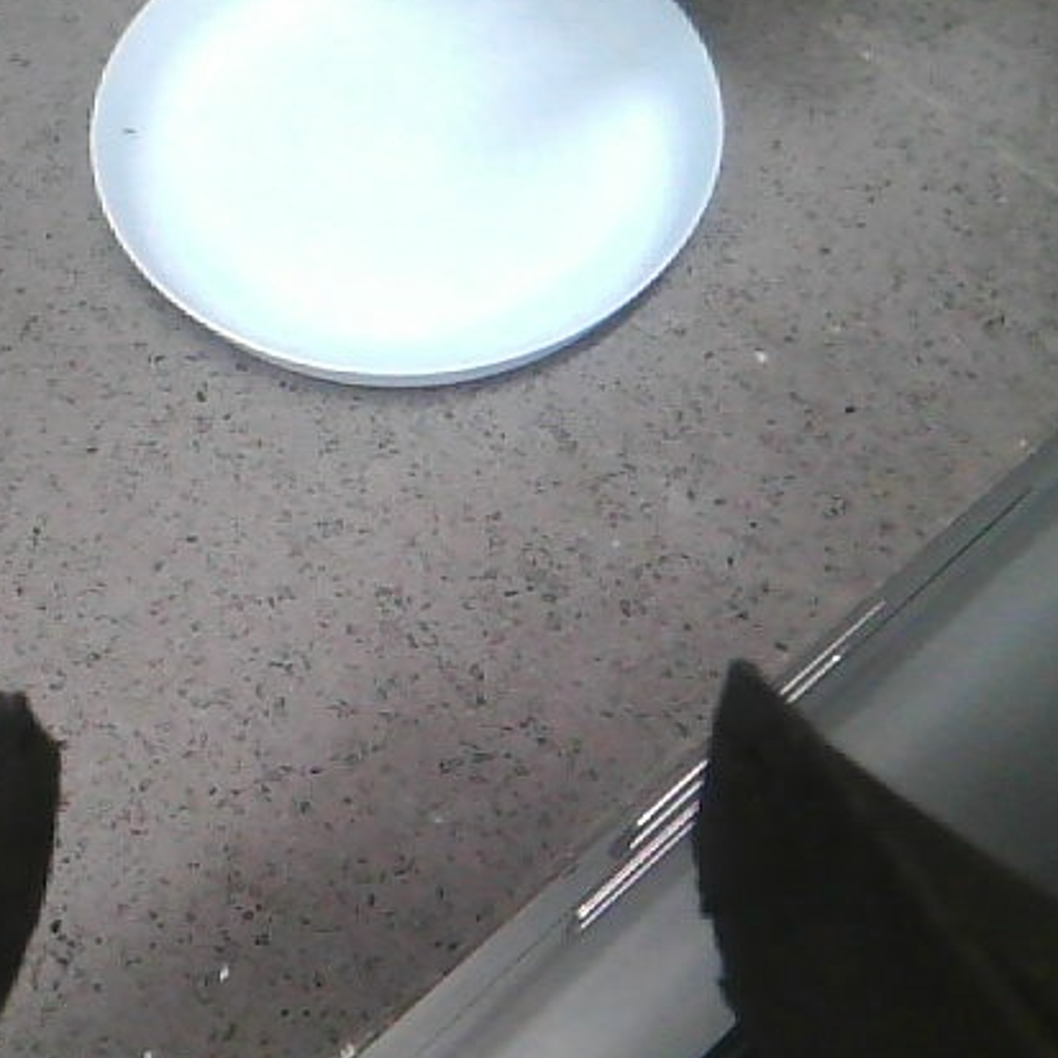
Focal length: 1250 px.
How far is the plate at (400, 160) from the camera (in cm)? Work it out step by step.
Physical span: about 17.9 cm
Edges: (93, 163), (718, 163)
Span in pixels = 718 - 93 = 625 px
Distance from the camera = focal length * physical span / span in pixels = 1250 * 17.9 / 625 = 35.8 cm
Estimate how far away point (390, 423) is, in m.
0.342
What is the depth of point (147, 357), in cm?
35.5
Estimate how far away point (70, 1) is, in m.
0.422
